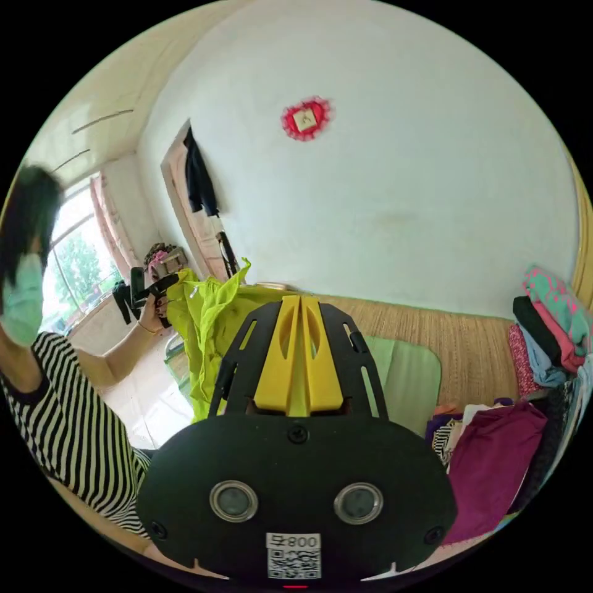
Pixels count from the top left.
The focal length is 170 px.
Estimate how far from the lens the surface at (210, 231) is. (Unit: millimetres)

2064 mm

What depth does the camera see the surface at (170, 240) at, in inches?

114.5 in

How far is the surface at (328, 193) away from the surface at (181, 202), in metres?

2.678 m

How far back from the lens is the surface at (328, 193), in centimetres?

87.5 cm

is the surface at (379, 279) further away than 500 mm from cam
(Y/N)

Y

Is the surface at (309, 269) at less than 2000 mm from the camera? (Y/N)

Y

